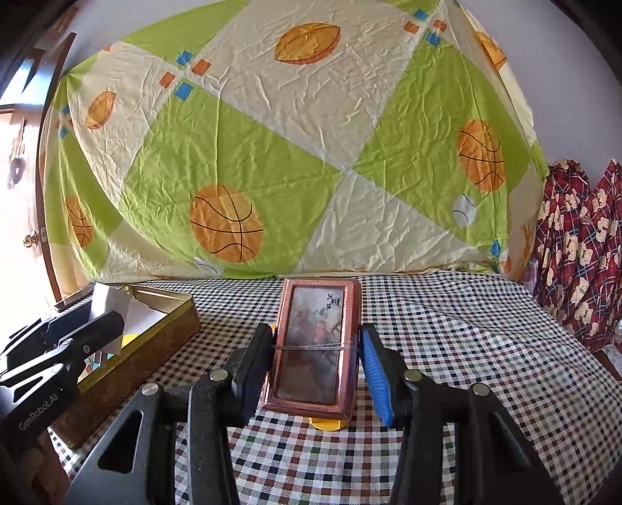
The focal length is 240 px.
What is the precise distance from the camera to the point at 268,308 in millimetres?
381

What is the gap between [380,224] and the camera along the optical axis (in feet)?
1.42

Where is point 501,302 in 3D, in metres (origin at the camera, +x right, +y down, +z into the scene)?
(0.330, 0.061, 0.322)

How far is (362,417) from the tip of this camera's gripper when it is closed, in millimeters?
113

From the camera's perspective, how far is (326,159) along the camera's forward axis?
1.311 ft

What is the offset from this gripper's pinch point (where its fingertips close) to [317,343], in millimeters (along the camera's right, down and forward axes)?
(1, 0, -20)

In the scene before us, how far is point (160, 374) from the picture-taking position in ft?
0.73

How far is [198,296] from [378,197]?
1.303 ft

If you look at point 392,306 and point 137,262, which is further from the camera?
point 137,262

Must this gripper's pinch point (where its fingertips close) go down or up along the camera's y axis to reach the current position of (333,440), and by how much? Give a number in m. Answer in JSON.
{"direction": "down", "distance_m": 0.103}

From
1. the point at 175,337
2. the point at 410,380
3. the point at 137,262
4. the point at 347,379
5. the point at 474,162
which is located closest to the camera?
the point at 410,380

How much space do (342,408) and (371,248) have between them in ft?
1.26

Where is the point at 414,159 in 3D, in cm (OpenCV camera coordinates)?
(19.0, -20.4, 39.2)

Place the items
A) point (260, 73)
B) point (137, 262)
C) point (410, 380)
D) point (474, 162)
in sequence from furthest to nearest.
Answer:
1. point (137, 262)
2. point (474, 162)
3. point (260, 73)
4. point (410, 380)

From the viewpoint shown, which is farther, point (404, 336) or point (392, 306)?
point (392, 306)

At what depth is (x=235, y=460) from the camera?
0.13 metres

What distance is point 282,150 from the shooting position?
395mm

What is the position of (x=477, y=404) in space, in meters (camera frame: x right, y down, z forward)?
(0.053, 0.045, 0.054)

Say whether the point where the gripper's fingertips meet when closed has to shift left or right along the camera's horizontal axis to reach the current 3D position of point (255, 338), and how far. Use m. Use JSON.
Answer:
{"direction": "left", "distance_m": 0.027}

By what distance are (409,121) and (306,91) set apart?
20.3 centimetres

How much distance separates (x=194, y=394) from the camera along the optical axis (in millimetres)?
64

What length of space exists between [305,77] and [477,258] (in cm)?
51.5

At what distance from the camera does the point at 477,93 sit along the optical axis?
32.9 cm

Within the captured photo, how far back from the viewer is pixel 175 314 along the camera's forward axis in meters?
0.27

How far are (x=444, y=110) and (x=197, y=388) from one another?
55.1 centimetres

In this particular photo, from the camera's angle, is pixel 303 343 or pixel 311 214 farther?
pixel 311 214

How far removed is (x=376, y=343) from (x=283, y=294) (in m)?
0.06
